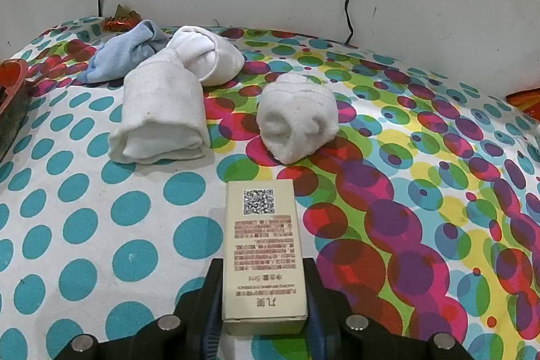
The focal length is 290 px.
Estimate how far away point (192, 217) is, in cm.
15.0
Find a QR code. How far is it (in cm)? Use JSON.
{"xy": [259, 202], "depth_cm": 11.9}
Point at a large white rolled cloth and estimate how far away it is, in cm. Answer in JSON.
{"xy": [162, 118], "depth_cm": 14.4}
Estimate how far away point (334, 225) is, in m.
0.146
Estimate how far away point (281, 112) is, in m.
0.154
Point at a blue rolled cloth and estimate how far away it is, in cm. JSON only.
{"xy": [128, 51], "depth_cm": 21.7}
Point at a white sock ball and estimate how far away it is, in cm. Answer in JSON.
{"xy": [209, 53], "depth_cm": 20.5}
